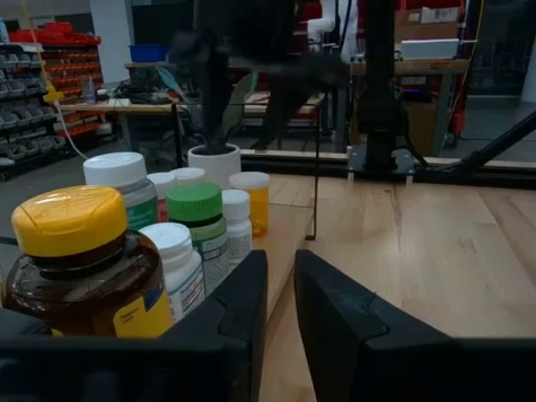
**The yellow cap at pixel 71,219 on the left side of the tool?**
Yes

**How far to the side of the end effector does the white medicine bottle at pixel 236,198 lie, in inches?**
1.0 in left

**Is the gripper currently to the right of the white cap at pixel 113,169, so that it must move left?**
Yes

**What's the approach distance from the fingertips to the white cap at pixel 113,169, in inches?**
7.7 in

**How far must you still advance to be level with the yellow cap at pixel 71,219, in inches?**
1.7 in

**What forward distance along the gripper's pointing direction separates the fingertips from the white medicine bottle at pixel 236,198, in inches?**
8.0 in

